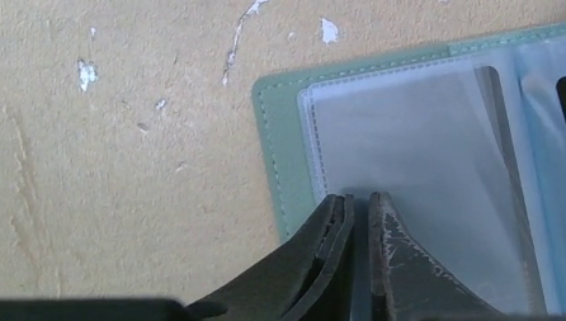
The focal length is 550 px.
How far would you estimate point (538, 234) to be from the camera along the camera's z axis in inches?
5.94

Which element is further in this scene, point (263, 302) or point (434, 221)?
point (434, 221)

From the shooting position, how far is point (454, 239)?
156mm

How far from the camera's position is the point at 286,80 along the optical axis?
0.16m

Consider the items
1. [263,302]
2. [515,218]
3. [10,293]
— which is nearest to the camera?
[263,302]

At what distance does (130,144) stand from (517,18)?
119mm

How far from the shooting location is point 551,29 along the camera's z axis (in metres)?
0.15

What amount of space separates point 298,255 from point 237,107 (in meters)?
0.07

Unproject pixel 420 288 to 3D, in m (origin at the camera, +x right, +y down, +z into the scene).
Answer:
(0.021, 0.019, 0.081)

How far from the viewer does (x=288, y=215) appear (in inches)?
6.52

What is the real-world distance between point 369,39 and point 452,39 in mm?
24

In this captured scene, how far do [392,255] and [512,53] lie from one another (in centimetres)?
8.5

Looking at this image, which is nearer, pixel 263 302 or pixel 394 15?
pixel 263 302

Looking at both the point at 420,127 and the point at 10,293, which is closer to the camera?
the point at 420,127

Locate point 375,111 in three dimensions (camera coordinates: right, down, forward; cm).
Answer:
(2.7, -1.4, 15.7)

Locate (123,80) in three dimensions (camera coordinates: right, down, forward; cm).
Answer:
(-4.5, -2.4, 16.7)

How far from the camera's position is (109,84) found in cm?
16.8

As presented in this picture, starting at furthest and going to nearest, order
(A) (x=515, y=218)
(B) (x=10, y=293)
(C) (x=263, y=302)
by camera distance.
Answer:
1. (B) (x=10, y=293)
2. (A) (x=515, y=218)
3. (C) (x=263, y=302)

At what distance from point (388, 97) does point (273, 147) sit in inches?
1.45

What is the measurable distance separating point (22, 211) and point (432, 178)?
12.0cm

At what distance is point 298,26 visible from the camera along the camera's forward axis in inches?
6.23

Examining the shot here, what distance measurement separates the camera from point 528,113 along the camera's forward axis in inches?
5.83

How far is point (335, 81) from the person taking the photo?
15.8 centimetres
